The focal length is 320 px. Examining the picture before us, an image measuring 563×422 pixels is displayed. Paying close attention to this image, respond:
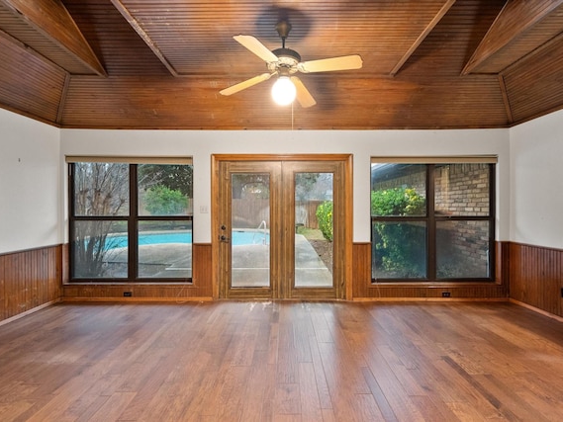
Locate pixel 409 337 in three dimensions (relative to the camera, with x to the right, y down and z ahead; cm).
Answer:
(131, 130, 328)

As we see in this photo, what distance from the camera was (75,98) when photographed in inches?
165

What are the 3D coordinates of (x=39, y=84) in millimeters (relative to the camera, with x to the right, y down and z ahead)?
(-2905, -1517, 3772)

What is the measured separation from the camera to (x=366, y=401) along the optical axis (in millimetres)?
2187

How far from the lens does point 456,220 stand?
4670 millimetres

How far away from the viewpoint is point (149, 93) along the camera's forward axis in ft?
13.5

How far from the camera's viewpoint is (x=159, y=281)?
4.63 m

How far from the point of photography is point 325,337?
3.27 metres

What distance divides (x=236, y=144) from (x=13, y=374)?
11.2 ft

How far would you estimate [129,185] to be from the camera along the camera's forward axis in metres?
4.60

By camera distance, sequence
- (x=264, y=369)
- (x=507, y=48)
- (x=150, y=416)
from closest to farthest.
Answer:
(x=150, y=416) → (x=264, y=369) → (x=507, y=48)

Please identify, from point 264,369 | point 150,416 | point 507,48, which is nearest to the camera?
point 150,416

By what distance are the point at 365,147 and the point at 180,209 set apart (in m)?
2.84

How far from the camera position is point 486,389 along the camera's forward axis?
7.67 feet

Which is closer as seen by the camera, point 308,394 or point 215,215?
point 308,394

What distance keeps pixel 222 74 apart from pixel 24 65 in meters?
2.15

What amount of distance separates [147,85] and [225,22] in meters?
1.60

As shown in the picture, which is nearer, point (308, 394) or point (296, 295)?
point (308, 394)

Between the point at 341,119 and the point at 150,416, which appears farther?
the point at 341,119

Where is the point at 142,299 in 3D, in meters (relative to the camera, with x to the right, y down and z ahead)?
(-1.99, 1.28, 4.53)

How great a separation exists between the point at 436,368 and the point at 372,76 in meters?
3.22

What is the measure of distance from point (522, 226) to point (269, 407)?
13.8 ft

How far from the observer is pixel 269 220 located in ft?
15.2
